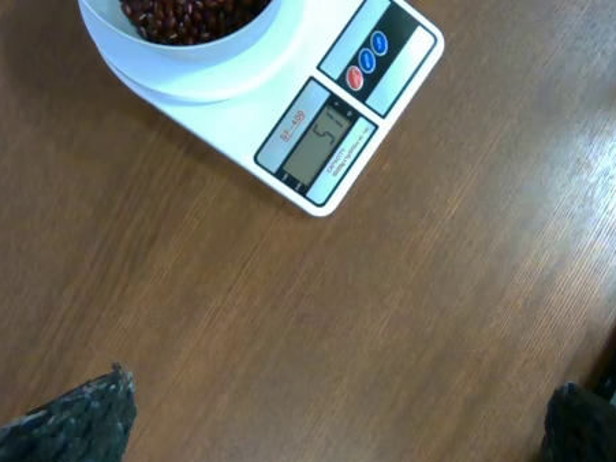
Q1. Estimate how far the scale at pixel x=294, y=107 sits to the left or right of the gripper tips. Measure in inches. Positive means right.
A1. -1.4

Q2. Estimate how far the white bowl at pixel x=224, y=48 sits to the left or right of the gripper tips. Measure in inches. Positive means right.
A2. -2.6

Q3. I'm the arm. In my wrist camera, how far is the scale above or below where I'm pointing? Measure in inches. Count down as positive.
A3. -1.1

